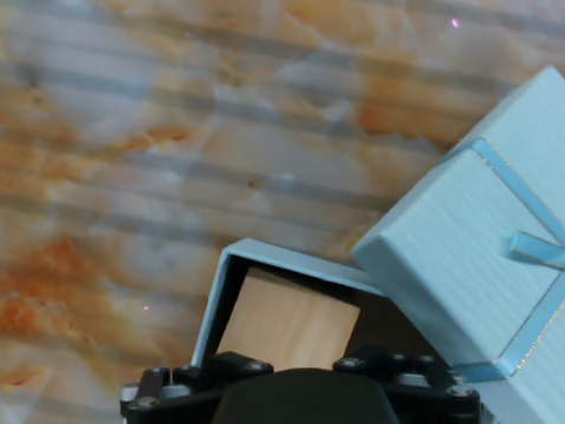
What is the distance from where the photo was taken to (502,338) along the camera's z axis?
220 mm

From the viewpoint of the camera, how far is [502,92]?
12.12 inches

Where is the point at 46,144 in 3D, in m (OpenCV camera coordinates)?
(-0.142, -0.041, 0.328)

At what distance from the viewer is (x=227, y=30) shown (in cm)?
31.8

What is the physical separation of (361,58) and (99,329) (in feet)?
0.74

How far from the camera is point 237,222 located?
321 millimetres

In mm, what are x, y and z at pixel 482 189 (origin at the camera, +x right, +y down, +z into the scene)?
(91, -10, 238)

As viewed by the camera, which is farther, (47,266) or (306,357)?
(47,266)

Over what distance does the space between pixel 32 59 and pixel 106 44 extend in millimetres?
46

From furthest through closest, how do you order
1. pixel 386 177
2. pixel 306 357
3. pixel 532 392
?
pixel 386 177 > pixel 306 357 > pixel 532 392

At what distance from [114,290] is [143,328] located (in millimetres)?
29

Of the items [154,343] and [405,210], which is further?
[154,343]

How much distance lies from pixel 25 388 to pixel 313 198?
212mm

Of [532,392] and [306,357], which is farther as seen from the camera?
[306,357]

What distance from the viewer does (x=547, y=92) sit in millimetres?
269

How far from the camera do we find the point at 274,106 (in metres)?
0.32

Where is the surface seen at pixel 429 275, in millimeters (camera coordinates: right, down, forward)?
(61, 26, 219)

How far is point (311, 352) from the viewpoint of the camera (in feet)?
0.84

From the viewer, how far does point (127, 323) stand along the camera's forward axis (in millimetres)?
328

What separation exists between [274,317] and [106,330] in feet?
0.41

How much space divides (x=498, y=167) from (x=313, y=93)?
0.12 metres

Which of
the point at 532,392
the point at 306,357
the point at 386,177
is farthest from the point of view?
the point at 386,177

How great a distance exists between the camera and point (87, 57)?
325mm
